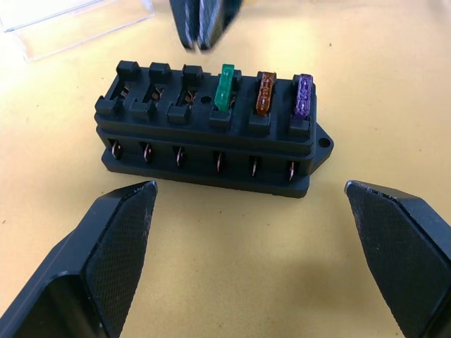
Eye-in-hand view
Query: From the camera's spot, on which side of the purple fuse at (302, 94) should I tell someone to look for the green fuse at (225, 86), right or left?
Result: Left.
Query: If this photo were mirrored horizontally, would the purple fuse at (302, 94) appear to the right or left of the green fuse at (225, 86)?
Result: Left.
